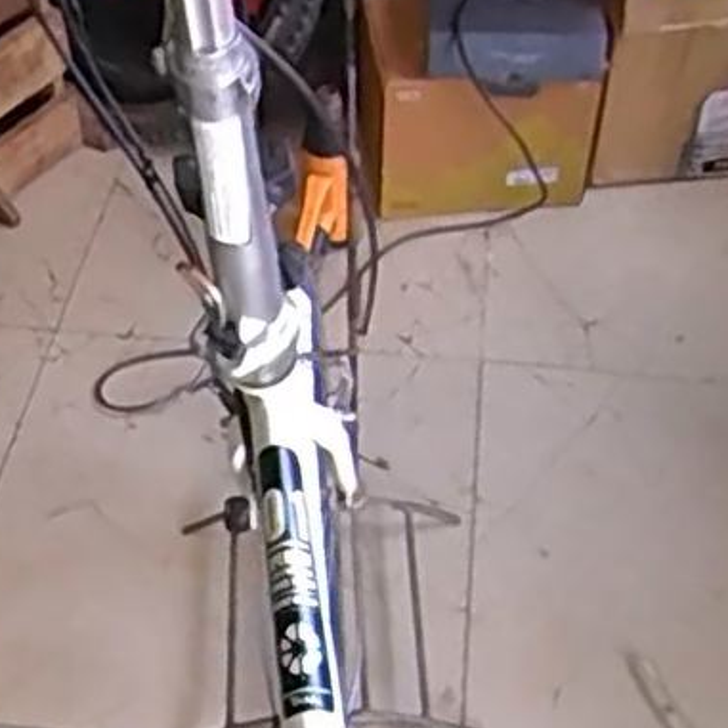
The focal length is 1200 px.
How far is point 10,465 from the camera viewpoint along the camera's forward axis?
1505 millimetres

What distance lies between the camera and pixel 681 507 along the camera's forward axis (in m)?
1.439

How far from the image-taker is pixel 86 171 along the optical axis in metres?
1.863

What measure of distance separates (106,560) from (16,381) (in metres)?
0.322

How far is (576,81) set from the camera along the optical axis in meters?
1.594

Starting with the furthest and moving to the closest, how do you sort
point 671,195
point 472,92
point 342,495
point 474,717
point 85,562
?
point 671,195, point 472,92, point 85,562, point 474,717, point 342,495

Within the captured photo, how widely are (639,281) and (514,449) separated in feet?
1.192

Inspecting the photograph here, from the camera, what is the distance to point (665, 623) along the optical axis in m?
1.342

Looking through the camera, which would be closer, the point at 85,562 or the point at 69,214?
the point at 85,562

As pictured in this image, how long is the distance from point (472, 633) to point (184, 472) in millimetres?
408

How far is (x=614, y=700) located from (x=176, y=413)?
2.081 ft

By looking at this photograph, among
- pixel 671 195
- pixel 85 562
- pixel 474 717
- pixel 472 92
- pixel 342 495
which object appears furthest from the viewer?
pixel 671 195

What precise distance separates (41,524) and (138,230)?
54.4 cm

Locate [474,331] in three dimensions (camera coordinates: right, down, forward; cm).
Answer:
(14.9, -4.4, 164.2)

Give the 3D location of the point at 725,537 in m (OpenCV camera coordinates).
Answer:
(0.416, 0.201, 1.414)

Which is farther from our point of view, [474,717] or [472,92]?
[472,92]

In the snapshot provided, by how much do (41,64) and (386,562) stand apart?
903 millimetres

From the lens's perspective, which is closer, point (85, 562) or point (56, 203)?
point (85, 562)

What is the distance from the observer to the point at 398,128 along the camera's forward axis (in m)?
1.675

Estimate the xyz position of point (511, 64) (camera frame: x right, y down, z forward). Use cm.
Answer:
(18.8, -38.7, 157.4)

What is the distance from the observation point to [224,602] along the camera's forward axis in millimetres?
1316

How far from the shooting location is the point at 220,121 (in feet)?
1.985

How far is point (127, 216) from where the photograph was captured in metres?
1.831
